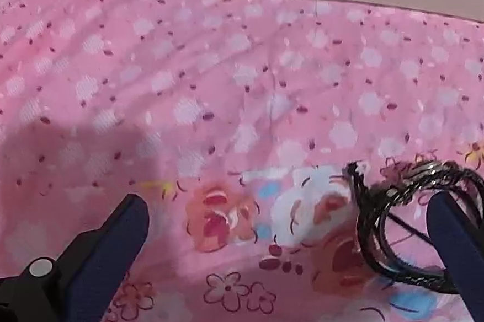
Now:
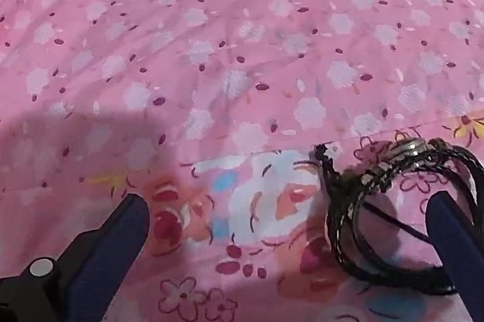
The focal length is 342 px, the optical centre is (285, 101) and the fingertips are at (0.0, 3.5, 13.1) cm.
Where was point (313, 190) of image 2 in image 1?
[345, 201]
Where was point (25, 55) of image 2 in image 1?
[74, 63]
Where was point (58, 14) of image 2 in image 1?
[107, 27]
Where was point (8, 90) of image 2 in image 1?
[57, 94]
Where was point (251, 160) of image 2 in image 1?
[293, 172]
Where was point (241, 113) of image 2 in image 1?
[284, 132]
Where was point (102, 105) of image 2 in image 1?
[153, 116]
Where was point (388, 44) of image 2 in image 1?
[411, 78]
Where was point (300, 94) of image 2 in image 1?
[335, 118]
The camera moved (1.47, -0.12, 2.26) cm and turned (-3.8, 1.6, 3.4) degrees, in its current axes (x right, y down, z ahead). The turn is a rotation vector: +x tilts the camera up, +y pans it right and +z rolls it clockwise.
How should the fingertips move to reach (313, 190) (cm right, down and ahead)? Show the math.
In image 1: (345, 201)
Lens distortion: too large to triangulate
Estimated depth ≈ 13.3 cm
Right of the camera = (x - centre x) × depth / focal length = (313 - 285) × 13.3 / 342 = 1.1 cm
Down from the camera = (y - centre y) × depth / focal length = (190 - 101) × 13.3 / 342 = 3.5 cm
From the fingertips = (right, down, depth) - fingertips = (1.1, 3.5, 13.3) - (0.0, 3.5, 13.1) = (1.1, 0.0, 0.2) cm
Between the fingers? yes
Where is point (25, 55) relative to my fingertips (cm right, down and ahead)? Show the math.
In image 1: (74, 63)
Lens distortion: too large to triangulate
Estimated depth ≈ 17.0 cm
Right of the camera ≈ -16.6 cm
Down from the camera ≈ -3.0 cm
From the fingertips = (right, down, depth) - fingertips = (-16.6, -3.0, 17.0) - (0.0, 3.5, 13.1) = (-16.6, -6.5, 3.9) cm
Between the fingers? no
